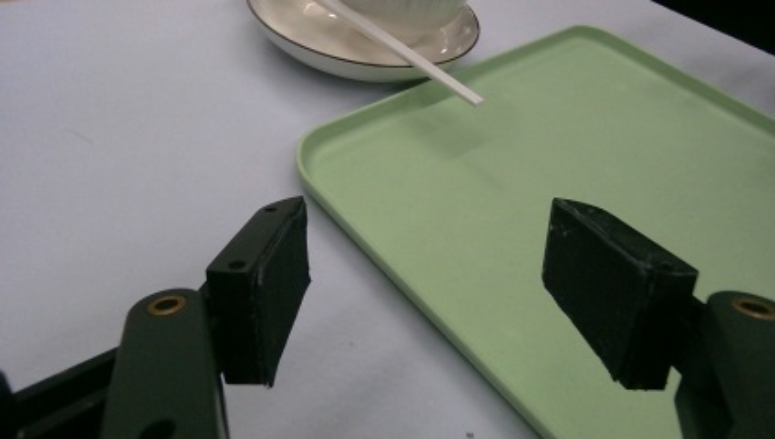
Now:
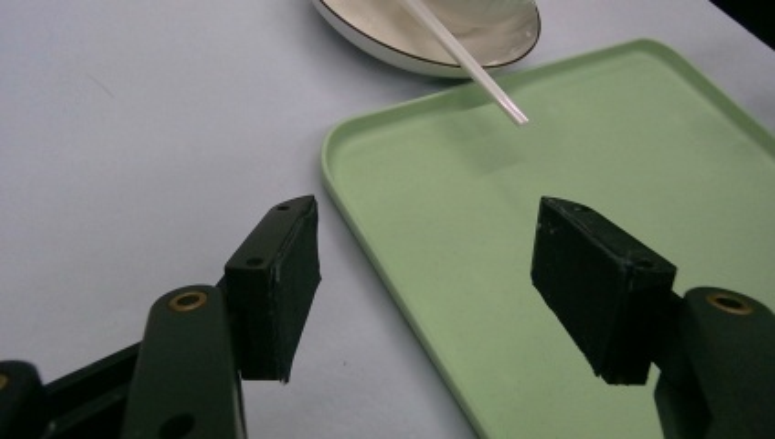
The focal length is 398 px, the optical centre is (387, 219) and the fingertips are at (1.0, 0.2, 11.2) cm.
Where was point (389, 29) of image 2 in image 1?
[343, 50]
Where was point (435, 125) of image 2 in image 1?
[400, 123]
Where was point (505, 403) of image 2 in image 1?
[516, 355]
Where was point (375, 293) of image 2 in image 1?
[370, 275]
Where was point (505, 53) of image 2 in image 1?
[452, 51]
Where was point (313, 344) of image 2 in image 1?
[315, 330]
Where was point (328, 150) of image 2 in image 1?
[302, 157]
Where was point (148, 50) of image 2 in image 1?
[120, 99]
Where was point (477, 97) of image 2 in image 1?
[435, 94]
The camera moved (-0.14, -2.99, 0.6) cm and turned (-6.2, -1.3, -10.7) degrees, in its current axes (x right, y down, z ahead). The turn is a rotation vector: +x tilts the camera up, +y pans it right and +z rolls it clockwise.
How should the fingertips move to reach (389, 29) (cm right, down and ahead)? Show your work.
In image 1: (343, 50)
Lens distortion: small
With the camera's turn undone = (343, 50) rotated by (6.2, 1.3, 10.7) degrees = (388, -8)
Disparity in y = -8 − 29 = -37 px
Pixels from centre = -8 − 219 = -227 px
Depth = (focal length × move down − pixels from centre × move ahead) ÷ disparity = (398 × (-2.99) − (-227) × 0.6) ÷ (-37) = (-1190.02 − (-136.2)) ÷ (-37) = -1053.82 ÷ (-37) = 28.5 cm
Right of the camera = (x − centre x) × depth ÷ focal length = (389 − 387) × 28.5 ÷ 398 = 0.1 cm
Down from the camera = (y − centre y) × depth ÷ focal length = (29 − 219) × 28.5 ÷ 398 = -13.6 cm
From the fingertips = (right, down, depth) − fingertips = (0.1, -13.6, 28.5) − (1.0, 0.2, 11.2) = (-0.9, -13.8, 17.3) cm
If I closed now, would that point be between the fingertips? no
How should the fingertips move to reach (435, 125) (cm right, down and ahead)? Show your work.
In image 1: (400, 123)
Lens distortion: small
With the camera's turn undone = (400, 123) rotated by (6.2, 1.3, 10.7) degrees = (432, 81)
Disparity in y = 81 − 125 = -44 px
Pixels from centre = 81 − 219 = -138 px
Depth = (focal length × move down − pixels from centre × move ahead) ÷ disparity = (398 × (-2.99) − (-138) × 0.6) ÷ (-44) = (-1190.02 − (-82.8)) ÷ (-44) = -1107.22 ÷ (-44) = 25.2 cm
Right of the camera = (x − centre x) × depth ÷ focal length = (435 − 387) × 25.2 ÷ 398 = 3.0 cm
Down from the camera = (y − centre y) × depth ÷ focal length = (125 − 219) × 25.2 ÷ 398 = -6.0 cm
From the fingertips = (right, down, depth) − fingertips = (3.0, -6.0, 25.2) − (1.0, 0.2, 11.2) = (2.0, -6.2, 14.0) cm
If I closed now, would that point be between the fingertips? no
